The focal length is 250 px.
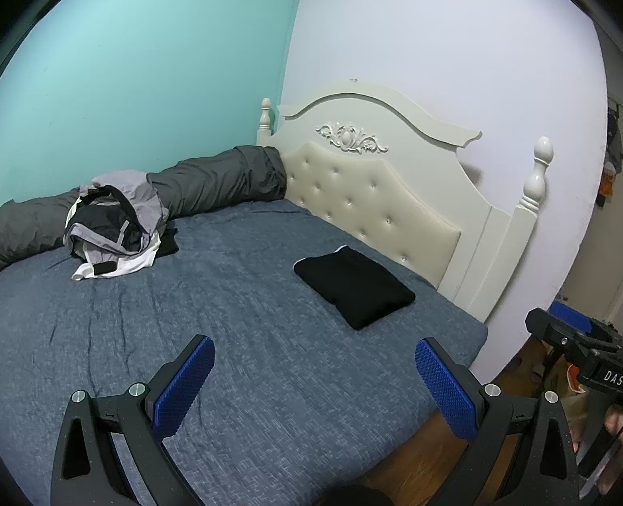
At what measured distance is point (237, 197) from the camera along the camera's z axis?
1.134 m

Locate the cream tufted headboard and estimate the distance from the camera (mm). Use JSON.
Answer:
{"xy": [373, 203], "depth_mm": 840}

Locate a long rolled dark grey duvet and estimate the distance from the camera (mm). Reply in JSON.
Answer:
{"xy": [209, 183], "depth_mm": 1047}

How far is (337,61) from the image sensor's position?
0.883 meters

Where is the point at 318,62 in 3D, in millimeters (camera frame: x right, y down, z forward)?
(30, -953, 968)

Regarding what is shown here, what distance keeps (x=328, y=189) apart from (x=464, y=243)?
22.74 inches

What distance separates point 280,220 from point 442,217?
2.139ft

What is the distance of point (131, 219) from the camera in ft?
2.395

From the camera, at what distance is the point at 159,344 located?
1.538 feet

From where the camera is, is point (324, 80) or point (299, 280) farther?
point (324, 80)

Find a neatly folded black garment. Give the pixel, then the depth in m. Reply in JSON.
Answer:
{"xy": [353, 289], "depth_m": 0.640}

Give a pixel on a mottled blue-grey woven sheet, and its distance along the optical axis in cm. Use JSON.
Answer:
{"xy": [233, 331], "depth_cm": 54.5}

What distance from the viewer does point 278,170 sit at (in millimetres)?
1153

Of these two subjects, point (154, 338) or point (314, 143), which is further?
point (314, 143)

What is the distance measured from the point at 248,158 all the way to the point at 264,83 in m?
0.533

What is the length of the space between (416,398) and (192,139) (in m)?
1.441

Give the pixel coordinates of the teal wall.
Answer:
[133, 91]

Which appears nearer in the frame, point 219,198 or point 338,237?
point 338,237

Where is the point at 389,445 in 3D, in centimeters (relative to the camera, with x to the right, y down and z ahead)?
(14.0, 34.1, 32.7)

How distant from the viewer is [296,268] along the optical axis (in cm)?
75.0

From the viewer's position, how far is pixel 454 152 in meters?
0.574

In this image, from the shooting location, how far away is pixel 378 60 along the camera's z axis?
2.396ft
